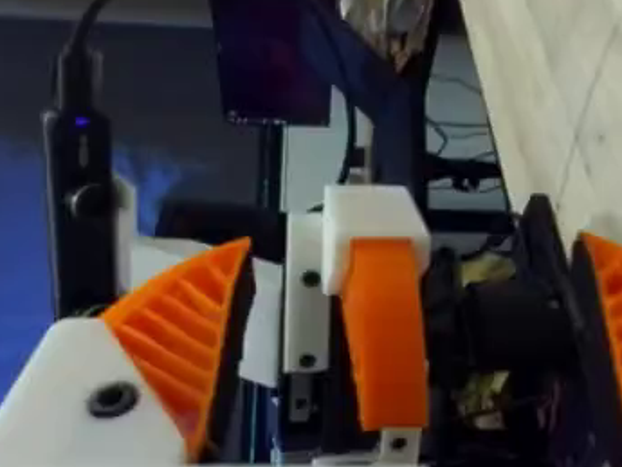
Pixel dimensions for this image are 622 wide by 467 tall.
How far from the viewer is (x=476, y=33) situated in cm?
68.1

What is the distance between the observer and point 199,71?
10.637 ft

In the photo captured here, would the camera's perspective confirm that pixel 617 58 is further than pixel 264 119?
No

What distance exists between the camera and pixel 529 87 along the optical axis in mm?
523

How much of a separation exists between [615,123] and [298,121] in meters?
1.945

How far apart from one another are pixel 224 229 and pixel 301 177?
249.6 centimetres

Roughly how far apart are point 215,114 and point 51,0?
2.890ft

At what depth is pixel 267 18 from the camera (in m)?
1.961

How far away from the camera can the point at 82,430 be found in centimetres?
14.4

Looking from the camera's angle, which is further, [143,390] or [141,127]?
[141,127]

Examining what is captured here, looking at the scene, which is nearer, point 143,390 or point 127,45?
point 143,390

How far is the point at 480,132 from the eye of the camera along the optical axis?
2.418 meters

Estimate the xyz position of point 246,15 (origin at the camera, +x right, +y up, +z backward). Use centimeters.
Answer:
(-18.6, 63.7, -195.3)

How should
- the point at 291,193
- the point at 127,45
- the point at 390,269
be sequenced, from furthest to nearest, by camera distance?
the point at 127,45, the point at 291,193, the point at 390,269

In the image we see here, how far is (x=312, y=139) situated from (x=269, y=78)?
866 mm

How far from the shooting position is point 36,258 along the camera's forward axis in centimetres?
248.3

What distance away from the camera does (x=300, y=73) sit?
6.946ft

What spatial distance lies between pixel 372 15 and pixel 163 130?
5.765 ft

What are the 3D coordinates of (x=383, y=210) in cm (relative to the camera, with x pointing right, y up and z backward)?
(2.6, 0.8, -23.1)

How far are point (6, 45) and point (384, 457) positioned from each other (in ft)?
10.396

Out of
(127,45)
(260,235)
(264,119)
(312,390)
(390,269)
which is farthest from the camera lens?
(127,45)

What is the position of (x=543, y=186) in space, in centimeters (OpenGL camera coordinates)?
(17.8, 3.6, -48.9)

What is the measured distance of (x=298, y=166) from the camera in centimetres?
288.7
